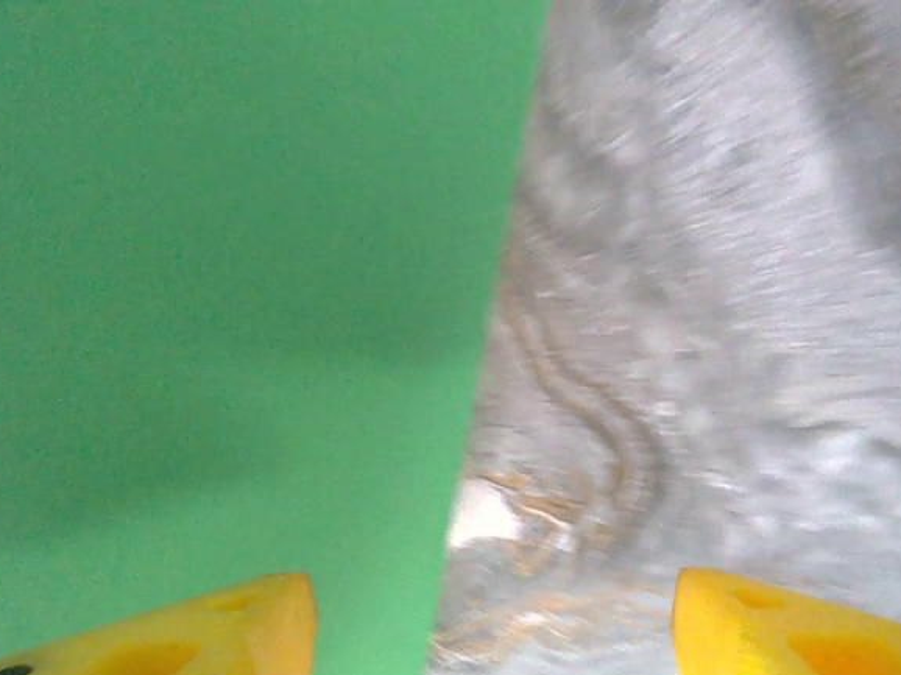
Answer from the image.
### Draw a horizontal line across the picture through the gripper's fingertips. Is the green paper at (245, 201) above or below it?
above

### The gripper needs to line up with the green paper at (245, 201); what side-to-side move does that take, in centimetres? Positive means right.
-4.3

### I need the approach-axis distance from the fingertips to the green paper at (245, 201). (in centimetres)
3.8

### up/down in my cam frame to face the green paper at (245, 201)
up

